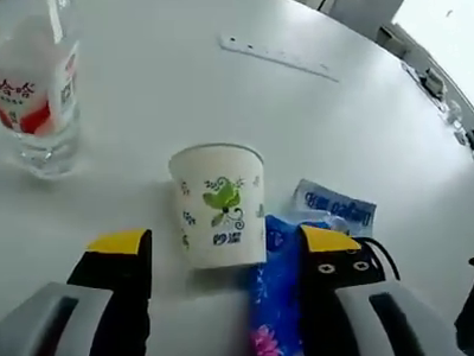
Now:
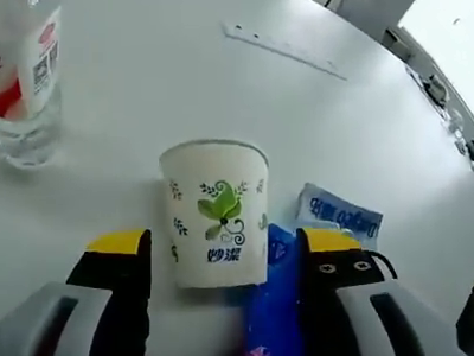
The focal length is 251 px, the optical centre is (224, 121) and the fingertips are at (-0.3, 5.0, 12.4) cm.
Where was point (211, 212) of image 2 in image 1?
[214, 203]
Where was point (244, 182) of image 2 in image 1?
[242, 177]
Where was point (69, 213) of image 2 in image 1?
[89, 213]
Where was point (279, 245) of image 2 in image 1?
[277, 233]
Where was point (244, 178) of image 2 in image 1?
[242, 174]
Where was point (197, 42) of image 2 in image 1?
[195, 56]
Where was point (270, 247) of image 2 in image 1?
[269, 234]
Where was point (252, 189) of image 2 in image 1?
[249, 183]
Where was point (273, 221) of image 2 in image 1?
[270, 212]
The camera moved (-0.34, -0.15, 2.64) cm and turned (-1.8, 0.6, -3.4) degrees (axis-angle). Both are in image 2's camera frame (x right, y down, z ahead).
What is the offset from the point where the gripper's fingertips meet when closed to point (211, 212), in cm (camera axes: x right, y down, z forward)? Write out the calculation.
In image 1: (214, 203)
Lens distortion: small
With the camera's turn undone = (214, 203) rotated by (1.8, -0.6, 3.4) degrees = (207, 194)
Disparity in y = 194 - 212 = -18 px
Pixels from centre = 194 - 121 = 73 px
Depth = (focal length * move down - pixels from centre * move ahead) / disparity = (251 * (-0.15) - 73 * 2.64) / (-18) = (-37.65 - 192.72) / (-18) = -230.37 / (-18) = 12.8 cm
Right of the camera: about -0.7 cm
Down from the camera: about 4.8 cm
From the fingertips = (right, down, depth) - fingertips = (-0.7, 4.8, 12.8) - (-0.3, 5.0, 12.4) = (-0.4, -0.2, 0.4) cm
Between the fingers? yes
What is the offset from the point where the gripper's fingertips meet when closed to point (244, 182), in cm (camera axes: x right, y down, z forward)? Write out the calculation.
In image 1: (242, 177)
Lens distortion: small
With the camera's turn undone = (242, 177) rotated by (1.8, -0.6, 3.4) degrees = (236, 170)
Disparity in y = 170 - 182 = -12 px
Pixels from centre = 170 - 121 = 49 px
Depth = (focal length * move down - pixels from centre * move ahead) / disparity = (251 * (-0.15) - 49 * 2.64) / (-12) = (-37.65 - 129.36) / (-12) = -167.01 / (-12) = 13.9 cm
Right of the camera = (x - centre x) * depth / focal length = (244 - 224) * 13.9 / 251 = 1.1 cm
Down from the camera = (y - centre y) * depth / focal length = (182 - 121) * 13.9 / 251 = 3.4 cm
From the fingertips = (right, down, depth) - fingertips = (1.1, 3.4, 13.9) - (-0.3, 5.0, 12.4) = (1.4, -1.6, 1.5) cm
Between the fingers? maybe
